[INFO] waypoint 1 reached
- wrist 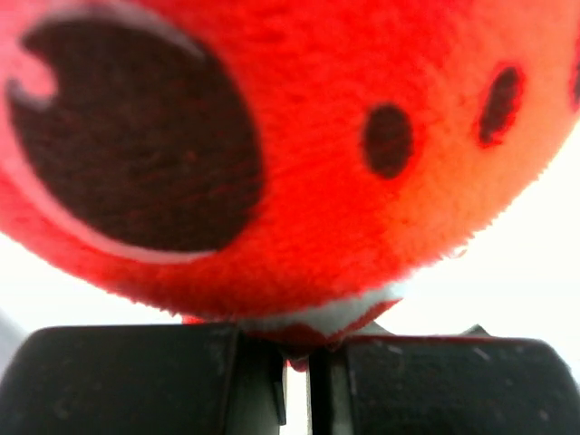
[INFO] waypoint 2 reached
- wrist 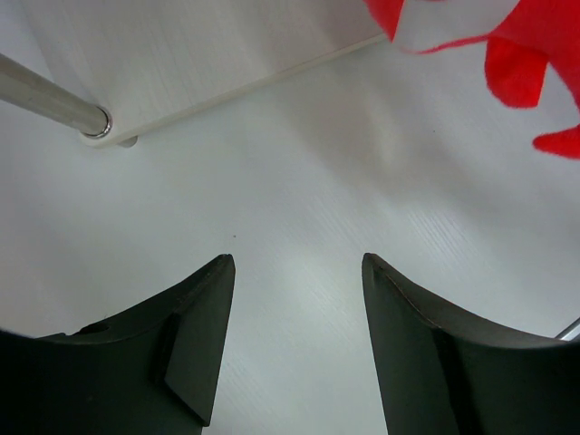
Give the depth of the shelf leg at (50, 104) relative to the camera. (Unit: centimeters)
23.7

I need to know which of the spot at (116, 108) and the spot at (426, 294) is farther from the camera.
spot at (116, 108)

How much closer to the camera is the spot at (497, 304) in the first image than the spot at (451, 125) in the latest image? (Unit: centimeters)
6.5

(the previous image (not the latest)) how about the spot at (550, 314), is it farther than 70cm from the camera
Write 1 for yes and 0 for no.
0

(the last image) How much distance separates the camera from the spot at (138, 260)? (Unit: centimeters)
38.3

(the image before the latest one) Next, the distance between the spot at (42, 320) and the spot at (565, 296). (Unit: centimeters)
49.9

